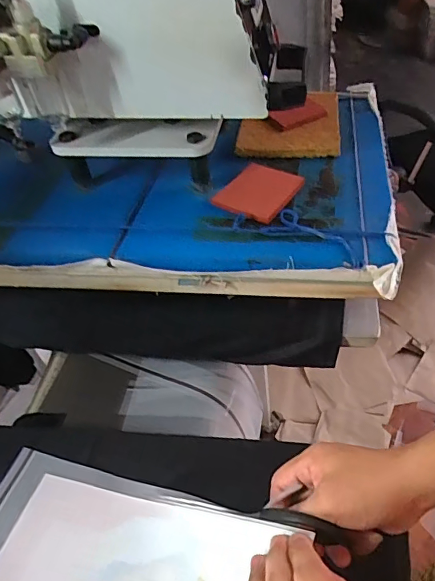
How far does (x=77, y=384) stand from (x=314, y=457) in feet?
1.242

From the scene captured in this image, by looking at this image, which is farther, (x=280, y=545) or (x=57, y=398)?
(x=57, y=398)

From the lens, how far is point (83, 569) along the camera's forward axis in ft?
1.325

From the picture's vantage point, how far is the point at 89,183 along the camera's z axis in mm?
583

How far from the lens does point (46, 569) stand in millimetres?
408

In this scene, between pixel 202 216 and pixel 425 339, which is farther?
pixel 425 339

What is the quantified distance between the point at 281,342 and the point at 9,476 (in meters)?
0.326

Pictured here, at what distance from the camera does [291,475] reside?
14.77 inches

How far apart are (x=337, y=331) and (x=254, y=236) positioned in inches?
6.80

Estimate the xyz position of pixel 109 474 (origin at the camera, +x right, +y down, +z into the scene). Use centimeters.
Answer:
(-10.1, 17.8, 45.7)

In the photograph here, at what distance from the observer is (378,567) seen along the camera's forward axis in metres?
0.389

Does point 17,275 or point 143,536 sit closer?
point 143,536

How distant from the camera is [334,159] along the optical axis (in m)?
0.580

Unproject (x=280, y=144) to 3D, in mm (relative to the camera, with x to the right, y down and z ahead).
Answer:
(87, -197, 606)

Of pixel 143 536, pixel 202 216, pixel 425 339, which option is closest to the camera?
pixel 143 536

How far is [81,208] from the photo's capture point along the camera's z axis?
0.556 meters

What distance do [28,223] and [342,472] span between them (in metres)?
0.434

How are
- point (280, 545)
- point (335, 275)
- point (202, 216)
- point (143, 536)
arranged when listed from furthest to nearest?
point (202, 216)
point (335, 275)
point (143, 536)
point (280, 545)

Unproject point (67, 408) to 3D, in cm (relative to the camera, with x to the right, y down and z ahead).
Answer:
(-19.1, 15.2, 61.8)

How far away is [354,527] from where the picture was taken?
319 millimetres

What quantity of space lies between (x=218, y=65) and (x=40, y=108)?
0.191m

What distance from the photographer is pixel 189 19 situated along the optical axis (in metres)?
0.426

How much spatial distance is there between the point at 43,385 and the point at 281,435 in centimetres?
91.6
